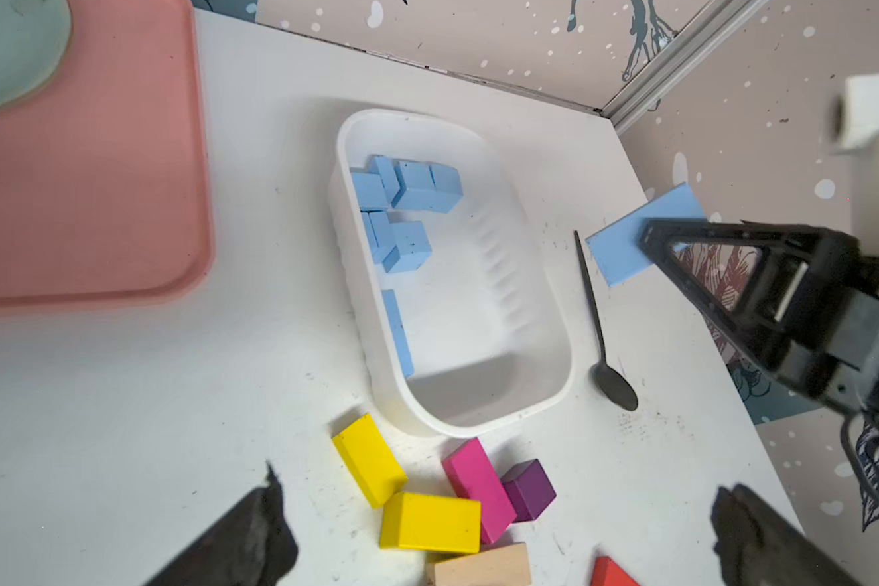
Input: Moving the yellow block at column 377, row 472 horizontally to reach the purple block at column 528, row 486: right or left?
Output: right
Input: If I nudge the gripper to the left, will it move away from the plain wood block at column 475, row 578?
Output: no
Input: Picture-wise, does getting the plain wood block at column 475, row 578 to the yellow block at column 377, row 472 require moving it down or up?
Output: up
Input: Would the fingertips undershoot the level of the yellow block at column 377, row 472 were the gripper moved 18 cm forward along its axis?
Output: no
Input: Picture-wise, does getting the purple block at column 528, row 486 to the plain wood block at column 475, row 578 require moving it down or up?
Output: down
